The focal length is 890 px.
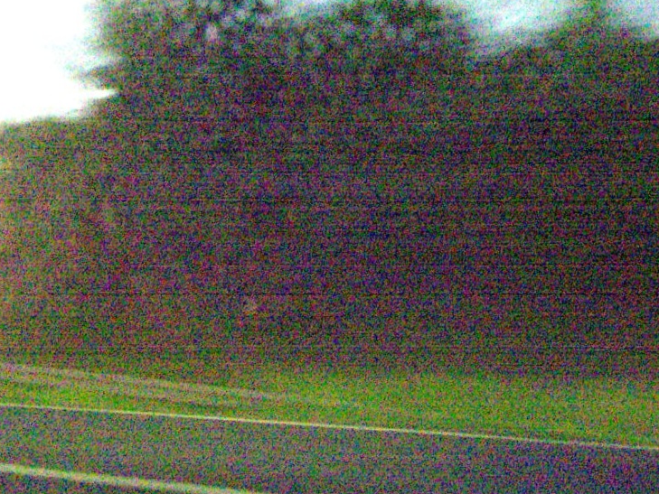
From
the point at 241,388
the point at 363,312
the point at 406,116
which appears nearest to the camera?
the point at 241,388

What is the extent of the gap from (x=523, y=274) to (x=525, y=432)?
6.92 meters

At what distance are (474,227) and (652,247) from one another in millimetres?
3504

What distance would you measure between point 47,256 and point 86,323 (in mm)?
3429

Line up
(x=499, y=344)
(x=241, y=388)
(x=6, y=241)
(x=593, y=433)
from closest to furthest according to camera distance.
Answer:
(x=593, y=433)
(x=241, y=388)
(x=499, y=344)
(x=6, y=241)

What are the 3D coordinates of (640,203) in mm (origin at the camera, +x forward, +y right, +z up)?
(16083, 5721, 766)

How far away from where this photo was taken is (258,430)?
1154 centimetres

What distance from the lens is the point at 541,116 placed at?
17621 mm

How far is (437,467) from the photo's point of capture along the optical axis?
27.9ft

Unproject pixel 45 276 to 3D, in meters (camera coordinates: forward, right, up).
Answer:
(25.39, -7.93, -0.82)

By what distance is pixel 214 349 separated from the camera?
57.6 ft

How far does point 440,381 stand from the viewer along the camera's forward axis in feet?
48.1

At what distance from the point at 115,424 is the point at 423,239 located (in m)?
8.77

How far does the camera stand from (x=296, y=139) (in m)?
21.1

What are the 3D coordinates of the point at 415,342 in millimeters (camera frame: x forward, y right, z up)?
(16769, 1650, -1752)

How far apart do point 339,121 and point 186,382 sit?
280 inches

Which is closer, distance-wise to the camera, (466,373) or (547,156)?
(466,373)

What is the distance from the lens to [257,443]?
33.5ft

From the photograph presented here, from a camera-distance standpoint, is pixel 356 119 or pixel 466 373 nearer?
pixel 466 373

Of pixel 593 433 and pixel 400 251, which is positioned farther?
pixel 400 251

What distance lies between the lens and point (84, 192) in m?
23.3

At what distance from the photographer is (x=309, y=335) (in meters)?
18.3

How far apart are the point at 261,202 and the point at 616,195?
8.25 metres
